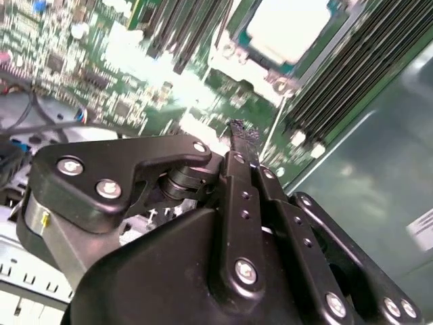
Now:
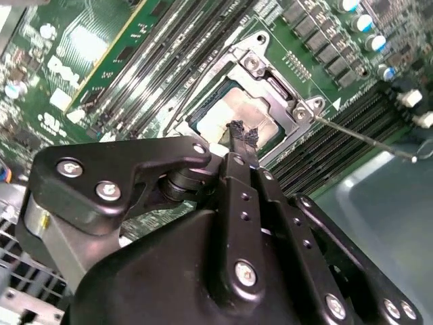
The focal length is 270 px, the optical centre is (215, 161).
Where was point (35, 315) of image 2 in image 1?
[130, 225]
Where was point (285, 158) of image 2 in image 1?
[341, 52]
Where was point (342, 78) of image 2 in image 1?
out of view
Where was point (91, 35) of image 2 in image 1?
out of view
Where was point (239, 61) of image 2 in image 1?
out of view
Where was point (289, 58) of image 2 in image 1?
out of view
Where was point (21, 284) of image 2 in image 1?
hidden
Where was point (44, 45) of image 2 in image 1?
out of view
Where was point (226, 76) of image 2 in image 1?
out of view
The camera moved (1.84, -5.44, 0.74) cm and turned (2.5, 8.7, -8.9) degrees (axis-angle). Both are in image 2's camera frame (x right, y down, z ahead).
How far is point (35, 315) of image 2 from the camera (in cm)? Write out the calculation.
Same point in image 1: (130, 225)
Lens distortion: small
With the camera's turn undone = (130, 225) rotated by (-2.5, -8.7, 8.9) degrees = (70, 224)
Parallax in y = 224 - 315 = -91 px
Pixels from centre = 224 - 161 = 63 px
Depth = (focal length * move down - pixels from centre * move ahead) / parallax = (270 * (-5.44) - 63 * 0.74) / (-91) = (-1468.8 - 46.62) / (-91) = -1515.42 / (-91) = 16.7 cm
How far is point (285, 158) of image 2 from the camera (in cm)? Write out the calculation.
Same point in image 1: (341, 52)
Lens distortion: small
With the camera's turn undone = (341, 52) rotated by (-2.5, -8.7, 8.9) degrees = (306, 88)
Parallax in y = 88 - 158 = -70 px
Pixels from centre = 88 - 161 = -73 px
Depth = (focal length * move down - pixels from centre * move ahead) / parallax = (270 * (-5.44) - (-73) * 0.74) / (-70) = (-1468.8 - (-54.02)) / (-70) = -1414.78 / (-70) = 20.2 cm
